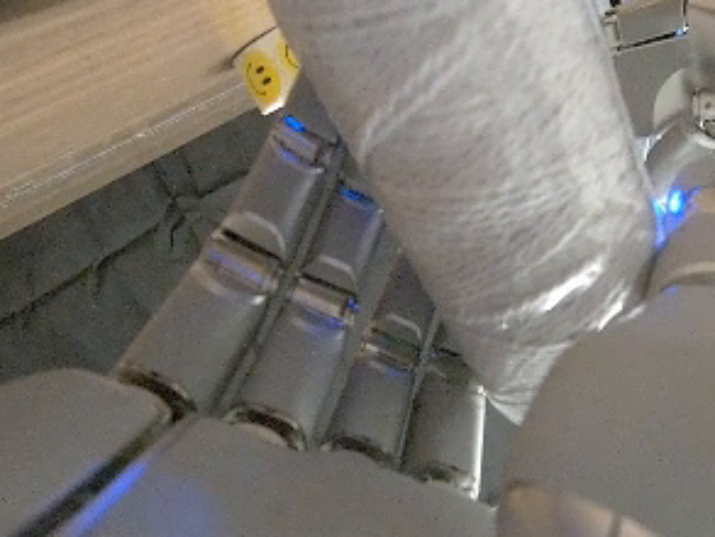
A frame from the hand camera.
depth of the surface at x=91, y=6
Looks like 13.9 cm.

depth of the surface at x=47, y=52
Looks like 15.4 cm.

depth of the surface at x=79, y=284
Looks like 73.9 cm.

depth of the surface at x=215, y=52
Looks like 26.2 cm.

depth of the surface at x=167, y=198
Looks like 77.6 cm.

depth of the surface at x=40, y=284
Looks like 71.9 cm.

